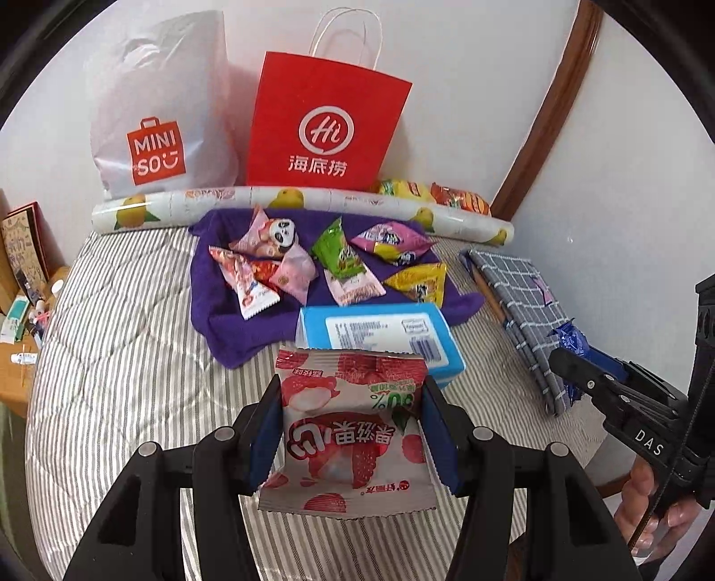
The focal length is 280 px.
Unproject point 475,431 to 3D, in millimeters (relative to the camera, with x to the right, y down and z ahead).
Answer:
(39, 39, 76)

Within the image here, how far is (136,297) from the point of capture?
0.262m

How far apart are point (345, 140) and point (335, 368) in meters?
0.393

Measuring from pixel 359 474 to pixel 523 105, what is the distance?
2.737 ft

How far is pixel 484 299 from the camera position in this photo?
0.370 metres

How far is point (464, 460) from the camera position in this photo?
2.65 inches

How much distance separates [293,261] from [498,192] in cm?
69.9

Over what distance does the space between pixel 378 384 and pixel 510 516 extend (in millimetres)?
72

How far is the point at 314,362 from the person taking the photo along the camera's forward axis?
0.369 feet

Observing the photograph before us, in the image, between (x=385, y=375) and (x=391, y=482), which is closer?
(x=391, y=482)

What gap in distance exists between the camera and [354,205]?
0.423 meters

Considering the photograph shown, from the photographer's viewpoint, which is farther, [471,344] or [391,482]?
[471,344]

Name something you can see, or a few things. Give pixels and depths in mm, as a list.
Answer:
- blue tissue box (380, 340): 251 mm
- red paper bag (322, 124): 343 mm
- purple towel (224, 326): 237 mm
- white MINISO bag (157, 115): 221 mm
- fruit-print roll (313, 200): 394 mm

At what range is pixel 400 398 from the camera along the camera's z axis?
103mm

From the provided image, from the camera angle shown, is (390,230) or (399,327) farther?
(390,230)

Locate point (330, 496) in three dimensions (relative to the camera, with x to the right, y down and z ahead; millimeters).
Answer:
(-8, 69, 85)

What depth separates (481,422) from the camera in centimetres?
28.9

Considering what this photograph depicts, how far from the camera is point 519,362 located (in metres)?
0.378
